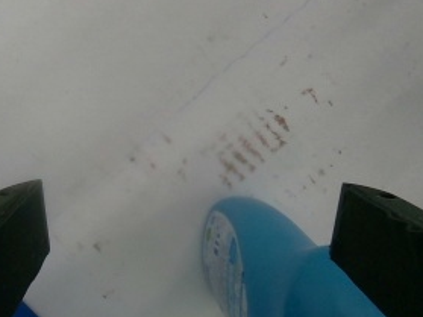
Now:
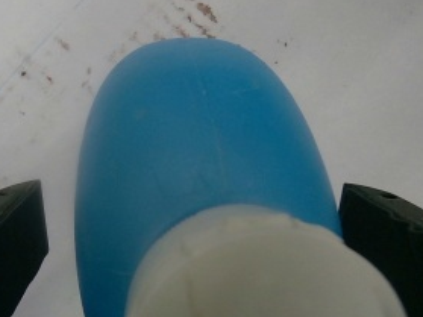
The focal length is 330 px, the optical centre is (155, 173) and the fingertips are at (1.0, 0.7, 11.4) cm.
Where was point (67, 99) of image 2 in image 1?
[165, 182]
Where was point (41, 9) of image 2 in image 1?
[153, 110]
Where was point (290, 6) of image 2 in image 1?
[347, 123]
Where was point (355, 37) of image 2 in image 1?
[395, 150]
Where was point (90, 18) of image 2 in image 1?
[190, 120]
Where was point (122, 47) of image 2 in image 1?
[212, 144]
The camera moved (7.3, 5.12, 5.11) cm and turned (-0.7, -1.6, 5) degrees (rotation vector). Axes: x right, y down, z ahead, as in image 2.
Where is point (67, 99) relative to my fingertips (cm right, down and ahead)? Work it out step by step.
In image 1: (165, 182)
Lens distortion: small
Without the rotation = (165, 182) rotated by (0.7, 1.6, -5) degrees = (175, 177)
Disparity in x = 175 − 67 = 108 px
Pixels from centre = 175 − 155 = 20 px
Depth = (focal length × move right − pixels from centre × move ahead) ÷ disparity = (330 × 7.3 − 20 × 5.11) ÷ 108 = (2409 − 102.2) ÷ 108 = 2306.8 ÷ 108 = 21.4 cm
Right of the camera = (x − centre x) × depth ÷ focal length = (67 − 155) × 21.4 ÷ 330 = -5.7 cm
Down from the camera = (y − centre y) × depth ÷ focal length = (99 − 173) × 21.4 ÷ 330 = -4.8 cm
Offset = (right, down, depth) − fingertips = (-5.7, -4.8, 21.4) − (1.0, 0.7, 11.4) = (-6.7, -5.5, 10.0) cm
Between the fingers? no
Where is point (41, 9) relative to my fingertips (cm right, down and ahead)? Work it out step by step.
In image 1: (153, 110)
Lens distortion: small
Without the rotation = (153, 110) rotated by (0.7, 1.6, -5) degrees = (157, 106)
Disparity in x = 157 − 41 = 116 px
Pixels from centre = 157 − 155 = 2 px
Depth = (focal length × move right − pixels from centre × move ahead) ÷ disparity = (330 × 7.3 − 2 × 5.11) ÷ 116 = (2409 − 10.22) ÷ 116 = 2398.78 ÷ 116 = 20.7 cm
Right of the camera = (x − centre x) × depth ÷ focal length = (41 − 155) × 20.7 ÷ 330 = -7.2 cm
Down from the camera = (y − centre y) × depth ÷ focal length = (9 − 173) × 20.7 ÷ 330 = -10.3 cm
Offset = (right, down, depth) − fingertips = (-7.2, -10.3, 20.7) − (1.0, 0.7, 11.4) = (-8.2, -11.0, 9.3) cm
Between the fingers? no
